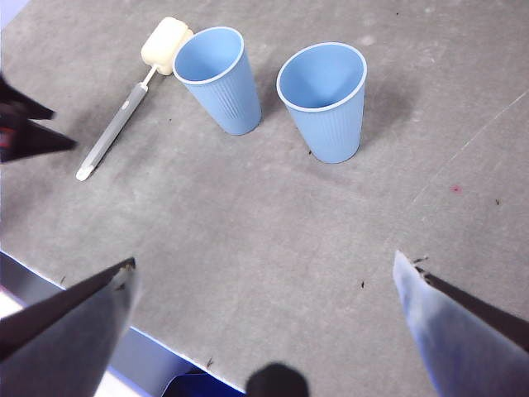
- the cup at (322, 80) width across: 3.0 in
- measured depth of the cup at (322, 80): 15.3 in
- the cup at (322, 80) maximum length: 4.5 in
